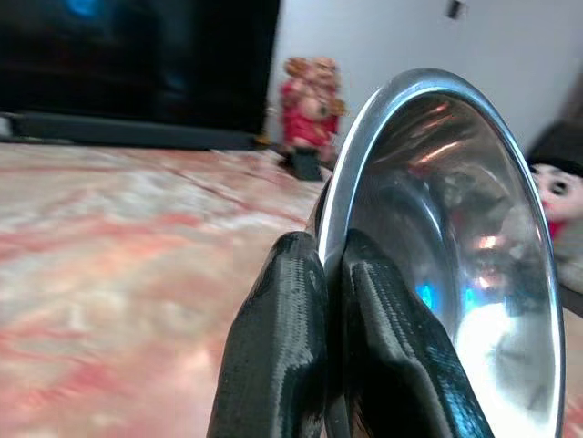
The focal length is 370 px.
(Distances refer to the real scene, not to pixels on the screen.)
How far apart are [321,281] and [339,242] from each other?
0.051 ft

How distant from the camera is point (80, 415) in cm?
21.7

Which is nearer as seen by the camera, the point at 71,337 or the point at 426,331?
the point at 426,331

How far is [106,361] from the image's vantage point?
0.25 m

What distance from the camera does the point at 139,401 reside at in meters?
0.23

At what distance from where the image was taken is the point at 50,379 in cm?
23.6

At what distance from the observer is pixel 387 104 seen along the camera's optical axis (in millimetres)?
103

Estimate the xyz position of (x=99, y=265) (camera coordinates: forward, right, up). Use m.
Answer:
(0.354, -0.188, -0.043)

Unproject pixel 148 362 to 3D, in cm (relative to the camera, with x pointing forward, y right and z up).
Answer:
(25.9, -10.3, -9.9)

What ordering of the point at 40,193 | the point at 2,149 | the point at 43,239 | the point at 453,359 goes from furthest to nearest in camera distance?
1. the point at 2,149
2. the point at 40,193
3. the point at 43,239
4. the point at 453,359

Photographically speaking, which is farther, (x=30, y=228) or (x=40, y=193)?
(x=40, y=193)

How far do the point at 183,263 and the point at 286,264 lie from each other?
13.05 inches

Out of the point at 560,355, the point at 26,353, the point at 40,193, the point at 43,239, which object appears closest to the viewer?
the point at 560,355

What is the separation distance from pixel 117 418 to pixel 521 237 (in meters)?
0.25

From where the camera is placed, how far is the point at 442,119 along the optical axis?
0.15m

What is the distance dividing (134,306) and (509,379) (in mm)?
272

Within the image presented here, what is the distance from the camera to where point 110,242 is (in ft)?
1.31

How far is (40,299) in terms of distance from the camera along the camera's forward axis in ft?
0.98

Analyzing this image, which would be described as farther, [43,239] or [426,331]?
[43,239]

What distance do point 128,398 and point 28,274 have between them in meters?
0.17

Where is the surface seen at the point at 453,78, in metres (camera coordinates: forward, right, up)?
(0.132, 0.057, 0.051)

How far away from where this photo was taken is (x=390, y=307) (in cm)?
6.4

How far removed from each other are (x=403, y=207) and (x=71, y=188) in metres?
0.50
